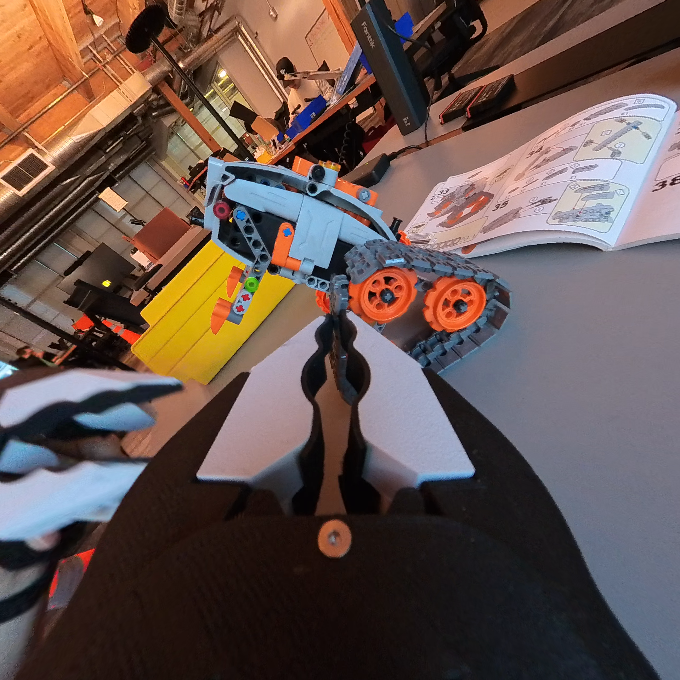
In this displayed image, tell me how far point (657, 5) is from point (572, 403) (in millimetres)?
441

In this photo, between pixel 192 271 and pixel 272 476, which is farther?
pixel 192 271

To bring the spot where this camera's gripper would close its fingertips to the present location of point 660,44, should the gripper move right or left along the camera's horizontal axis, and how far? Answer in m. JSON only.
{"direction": "right", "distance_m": 0.273}

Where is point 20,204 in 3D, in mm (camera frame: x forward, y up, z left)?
(4503, 2138, 5050)

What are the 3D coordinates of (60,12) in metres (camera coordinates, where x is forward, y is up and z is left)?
(3.211, 3.689, 3.151)

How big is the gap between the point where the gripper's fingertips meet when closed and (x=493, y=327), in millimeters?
93

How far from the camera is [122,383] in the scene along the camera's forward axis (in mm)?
146

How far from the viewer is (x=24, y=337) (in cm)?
495.9

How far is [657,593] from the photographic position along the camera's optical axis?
8.5 centimetres

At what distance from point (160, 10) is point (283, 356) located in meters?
3.563

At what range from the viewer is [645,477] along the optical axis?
0.331 ft

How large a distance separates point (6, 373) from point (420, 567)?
20.457 feet

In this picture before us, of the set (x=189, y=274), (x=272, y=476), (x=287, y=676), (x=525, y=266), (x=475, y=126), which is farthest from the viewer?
(x=189, y=274)

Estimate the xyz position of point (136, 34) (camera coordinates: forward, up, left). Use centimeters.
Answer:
(218.5, 233.7, 156.1)

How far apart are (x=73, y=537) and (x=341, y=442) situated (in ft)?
0.524

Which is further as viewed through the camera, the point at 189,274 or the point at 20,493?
the point at 189,274

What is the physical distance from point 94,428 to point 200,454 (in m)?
0.166

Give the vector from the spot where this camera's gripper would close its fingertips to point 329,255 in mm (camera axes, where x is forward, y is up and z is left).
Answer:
(12, 36, 4)

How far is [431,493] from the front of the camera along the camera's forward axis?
0.061 meters

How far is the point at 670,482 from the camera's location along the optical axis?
0.097 meters

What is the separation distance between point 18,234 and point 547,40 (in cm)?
745.4

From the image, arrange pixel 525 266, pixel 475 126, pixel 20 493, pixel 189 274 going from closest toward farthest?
pixel 20 493 → pixel 525 266 → pixel 475 126 → pixel 189 274

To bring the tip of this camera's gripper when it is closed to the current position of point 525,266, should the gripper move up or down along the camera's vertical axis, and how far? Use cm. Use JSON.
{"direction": "up", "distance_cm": 3.5}

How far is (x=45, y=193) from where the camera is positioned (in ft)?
15.914

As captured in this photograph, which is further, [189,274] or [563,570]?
[189,274]

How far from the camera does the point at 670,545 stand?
0.292ft

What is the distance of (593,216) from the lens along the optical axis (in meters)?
0.164
